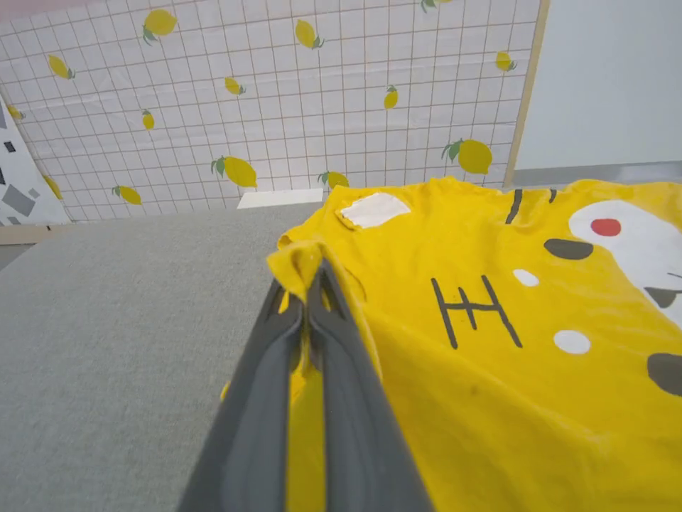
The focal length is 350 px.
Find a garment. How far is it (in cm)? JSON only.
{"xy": [536, 397], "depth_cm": 18.2}
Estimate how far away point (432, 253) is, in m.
0.29
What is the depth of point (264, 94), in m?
0.81
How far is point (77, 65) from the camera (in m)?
0.81
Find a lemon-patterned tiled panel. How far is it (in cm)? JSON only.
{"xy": [265, 107], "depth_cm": 83.1}
